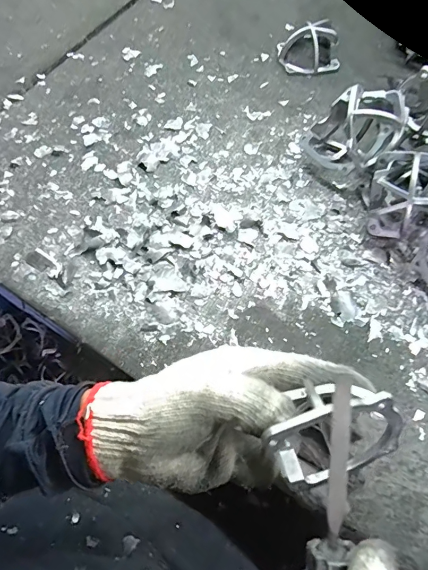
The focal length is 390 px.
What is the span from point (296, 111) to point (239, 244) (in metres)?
0.219

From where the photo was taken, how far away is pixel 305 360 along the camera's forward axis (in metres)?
0.271

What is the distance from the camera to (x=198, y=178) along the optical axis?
0.472m

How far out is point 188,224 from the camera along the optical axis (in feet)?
1.439

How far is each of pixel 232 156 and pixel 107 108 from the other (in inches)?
7.69

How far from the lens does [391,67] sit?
0.546 m

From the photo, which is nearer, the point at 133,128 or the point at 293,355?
the point at 293,355

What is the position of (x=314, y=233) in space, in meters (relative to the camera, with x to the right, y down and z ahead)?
(0.109, -0.055, 0.425)

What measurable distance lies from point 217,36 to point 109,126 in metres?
0.236

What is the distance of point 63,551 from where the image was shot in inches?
14.02

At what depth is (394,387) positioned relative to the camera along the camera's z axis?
1.142ft

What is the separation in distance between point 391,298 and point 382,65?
0.362m

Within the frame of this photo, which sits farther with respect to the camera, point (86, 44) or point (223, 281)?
point (86, 44)

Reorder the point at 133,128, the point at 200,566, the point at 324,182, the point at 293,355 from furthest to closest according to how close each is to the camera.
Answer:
1. the point at 133,128
2. the point at 324,182
3. the point at 200,566
4. the point at 293,355

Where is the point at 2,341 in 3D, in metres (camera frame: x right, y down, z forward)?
(-0.510, 0.136, 0.948)

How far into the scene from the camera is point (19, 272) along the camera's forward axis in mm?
428

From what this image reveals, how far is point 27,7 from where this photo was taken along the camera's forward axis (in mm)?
652

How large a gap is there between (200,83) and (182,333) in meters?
0.373

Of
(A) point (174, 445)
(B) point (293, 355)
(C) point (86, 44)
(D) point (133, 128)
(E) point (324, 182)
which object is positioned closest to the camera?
(A) point (174, 445)

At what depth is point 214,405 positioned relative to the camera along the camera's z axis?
225mm

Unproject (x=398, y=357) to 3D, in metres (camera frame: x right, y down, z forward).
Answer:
(0.169, 0.067, 0.359)

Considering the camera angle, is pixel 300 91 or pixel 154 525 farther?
pixel 300 91

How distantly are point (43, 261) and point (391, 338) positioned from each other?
14.40 inches
